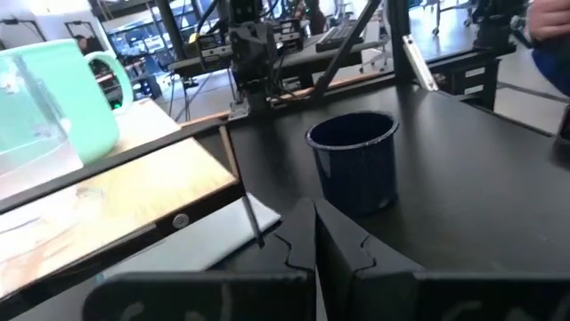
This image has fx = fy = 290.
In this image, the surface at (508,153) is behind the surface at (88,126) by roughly 11 cm.
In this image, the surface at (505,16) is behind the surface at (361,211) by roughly 34 cm.
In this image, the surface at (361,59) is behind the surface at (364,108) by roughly 34 cm.
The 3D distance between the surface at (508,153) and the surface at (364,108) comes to 29 cm.
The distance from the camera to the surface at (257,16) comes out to 49 cm.
